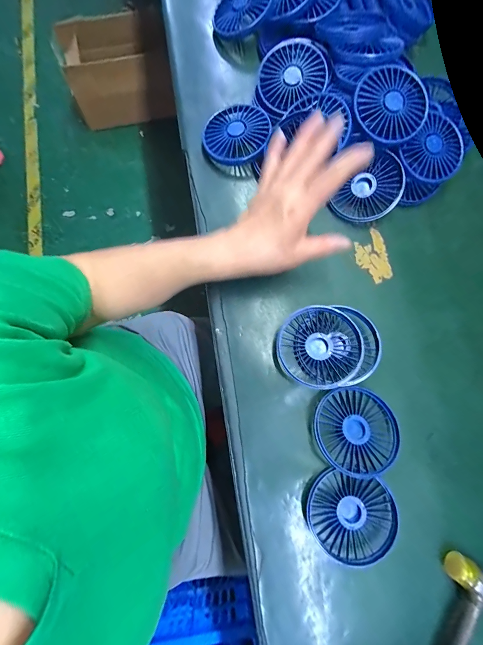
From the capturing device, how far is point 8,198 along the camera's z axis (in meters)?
1.081

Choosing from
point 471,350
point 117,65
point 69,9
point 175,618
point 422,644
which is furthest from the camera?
point 69,9

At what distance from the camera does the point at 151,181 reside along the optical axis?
1.126 metres

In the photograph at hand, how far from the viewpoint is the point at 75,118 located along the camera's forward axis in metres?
1.096

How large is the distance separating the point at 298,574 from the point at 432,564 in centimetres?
13.8

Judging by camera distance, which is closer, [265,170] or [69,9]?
[265,170]

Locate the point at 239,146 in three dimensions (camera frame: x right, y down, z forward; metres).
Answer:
(-0.003, -0.221, 0.362)

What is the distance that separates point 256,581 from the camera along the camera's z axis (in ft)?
0.927

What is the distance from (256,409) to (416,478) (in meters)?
0.199

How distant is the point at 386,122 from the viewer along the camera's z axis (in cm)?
32.9

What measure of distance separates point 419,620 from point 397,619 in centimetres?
2.1

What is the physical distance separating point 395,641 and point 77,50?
1.664m

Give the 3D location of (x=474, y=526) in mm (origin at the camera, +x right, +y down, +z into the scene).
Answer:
(250, 219, 310)

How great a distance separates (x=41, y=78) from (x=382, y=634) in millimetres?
1767

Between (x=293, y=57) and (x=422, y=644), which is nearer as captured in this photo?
(x=422, y=644)

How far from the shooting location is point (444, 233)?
374mm

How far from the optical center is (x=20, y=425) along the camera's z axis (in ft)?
0.537

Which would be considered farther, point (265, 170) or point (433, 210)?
point (433, 210)

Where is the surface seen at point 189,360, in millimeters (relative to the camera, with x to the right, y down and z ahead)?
(-87, 63, 480)

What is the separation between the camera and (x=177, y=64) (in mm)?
393

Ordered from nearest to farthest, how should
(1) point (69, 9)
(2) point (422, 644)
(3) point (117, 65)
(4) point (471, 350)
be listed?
(2) point (422, 644)
(4) point (471, 350)
(3) point (117, 65)
(1) point (69, 9)

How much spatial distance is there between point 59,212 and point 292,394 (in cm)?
118.6

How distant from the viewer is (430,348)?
0.357m
